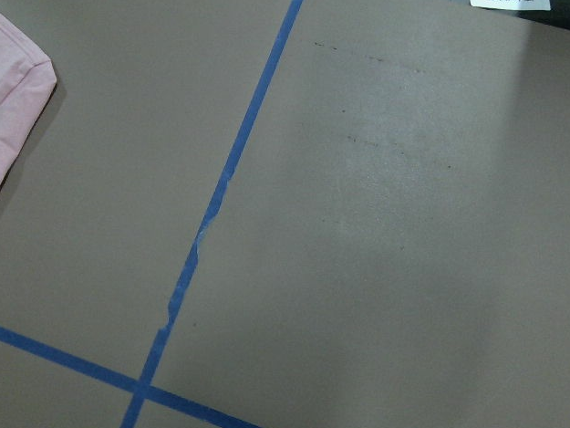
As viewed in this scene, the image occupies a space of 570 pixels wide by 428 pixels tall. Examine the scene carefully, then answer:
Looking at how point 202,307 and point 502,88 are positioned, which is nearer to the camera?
point 202,307

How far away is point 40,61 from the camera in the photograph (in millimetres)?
397

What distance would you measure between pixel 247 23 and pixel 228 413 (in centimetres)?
33.8

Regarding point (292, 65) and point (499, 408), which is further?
point (292, 65)

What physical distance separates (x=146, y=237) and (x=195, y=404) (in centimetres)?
13.7

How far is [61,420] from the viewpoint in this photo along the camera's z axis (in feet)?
1.048

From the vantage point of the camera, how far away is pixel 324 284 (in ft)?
1.094

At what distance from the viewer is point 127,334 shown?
13.09 inches

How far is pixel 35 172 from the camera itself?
372 mm

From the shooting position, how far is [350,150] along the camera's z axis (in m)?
0.360

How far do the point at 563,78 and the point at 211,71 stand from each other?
0.312 meters

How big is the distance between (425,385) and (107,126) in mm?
341

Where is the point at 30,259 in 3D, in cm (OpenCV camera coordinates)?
(-21.2, 3.8, 35.2)

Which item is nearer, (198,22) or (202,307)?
(202,307)

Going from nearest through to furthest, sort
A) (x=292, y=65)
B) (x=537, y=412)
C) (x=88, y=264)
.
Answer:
1. (x=537, y=412)
2. (x=88, y=264)
3. (x=292, y=65)

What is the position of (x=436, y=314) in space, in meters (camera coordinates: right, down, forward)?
(0.116, 0.077, 0.323)

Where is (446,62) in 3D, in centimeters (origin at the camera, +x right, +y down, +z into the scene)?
(14.4, -13.5, 37.5)

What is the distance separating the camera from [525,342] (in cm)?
31.5

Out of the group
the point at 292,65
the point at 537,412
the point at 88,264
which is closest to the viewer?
the point at 537,412

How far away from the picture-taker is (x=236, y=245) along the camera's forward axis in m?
0.345

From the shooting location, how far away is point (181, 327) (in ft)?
1.087

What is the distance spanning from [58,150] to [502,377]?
0.408 metres

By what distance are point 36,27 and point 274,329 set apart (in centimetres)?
36.7
